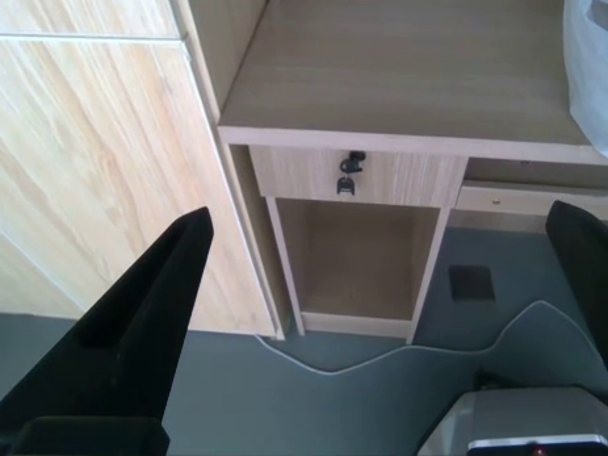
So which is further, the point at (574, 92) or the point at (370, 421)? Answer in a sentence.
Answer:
Checking the point at (574, 92) against the point at (370, 421), the farther from the camera turns out to be the point at (370, 421).
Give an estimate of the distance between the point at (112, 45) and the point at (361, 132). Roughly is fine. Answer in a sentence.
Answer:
Between the point at (112, 45) and the point at (361, 132), the distance is 285 mm.
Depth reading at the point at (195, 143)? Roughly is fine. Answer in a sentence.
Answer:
Looking through the camera, the point at (195, 143) is about 567 mm away.
